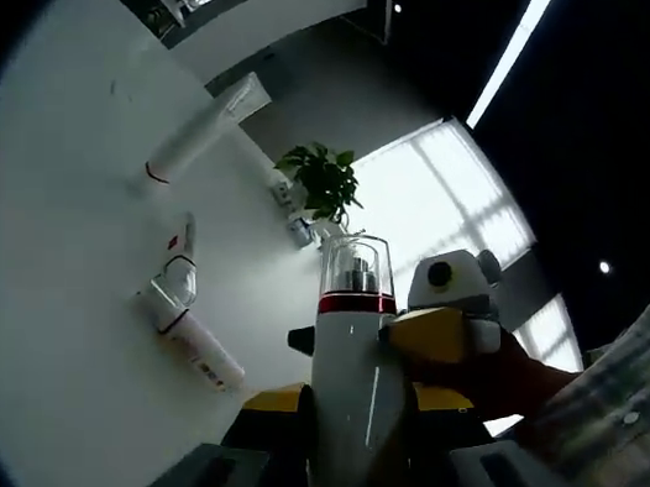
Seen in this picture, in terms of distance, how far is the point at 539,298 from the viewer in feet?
6.703

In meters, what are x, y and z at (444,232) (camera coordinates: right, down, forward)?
(1.150, -0.117, 2.348)

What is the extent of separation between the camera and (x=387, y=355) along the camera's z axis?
0.319 feet

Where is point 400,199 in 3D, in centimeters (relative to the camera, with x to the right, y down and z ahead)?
(72.5, -43.1, 242.4)

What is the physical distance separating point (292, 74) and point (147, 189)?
3113 millimetres

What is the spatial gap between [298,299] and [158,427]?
46.0cm

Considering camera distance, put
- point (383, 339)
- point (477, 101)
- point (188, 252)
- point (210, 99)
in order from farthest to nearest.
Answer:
point (477, 101), point (210, 99), point (188, 252), point (383, 339)

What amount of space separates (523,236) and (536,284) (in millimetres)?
551

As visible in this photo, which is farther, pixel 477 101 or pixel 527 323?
pixel 527 323

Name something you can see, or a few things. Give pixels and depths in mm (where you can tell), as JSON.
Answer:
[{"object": "counter", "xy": [58, 262]}, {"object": "red-banded pump bottle", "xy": [354, 373], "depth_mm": 93}]

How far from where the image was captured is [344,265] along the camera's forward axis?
0.129m

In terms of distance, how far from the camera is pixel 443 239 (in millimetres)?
2344

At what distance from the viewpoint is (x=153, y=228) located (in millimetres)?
249

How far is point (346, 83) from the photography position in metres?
2.577

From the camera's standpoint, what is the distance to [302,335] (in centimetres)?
13.7

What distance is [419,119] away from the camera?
245.5 cm

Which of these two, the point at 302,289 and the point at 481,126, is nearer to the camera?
the point at 302,289

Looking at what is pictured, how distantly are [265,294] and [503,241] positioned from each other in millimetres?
2674
